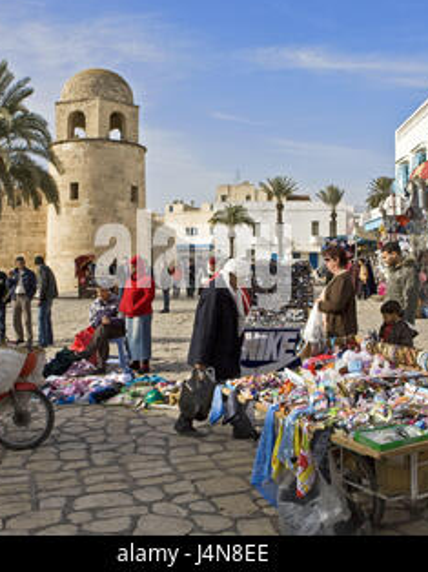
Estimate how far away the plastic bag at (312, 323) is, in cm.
520.3
